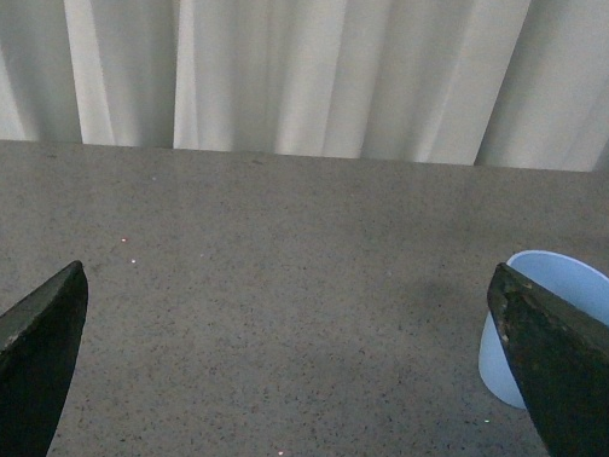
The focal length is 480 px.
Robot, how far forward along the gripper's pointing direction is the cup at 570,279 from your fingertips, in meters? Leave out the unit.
0.192

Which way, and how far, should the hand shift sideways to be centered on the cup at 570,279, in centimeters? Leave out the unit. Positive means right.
23.9

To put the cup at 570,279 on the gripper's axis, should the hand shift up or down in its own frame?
down

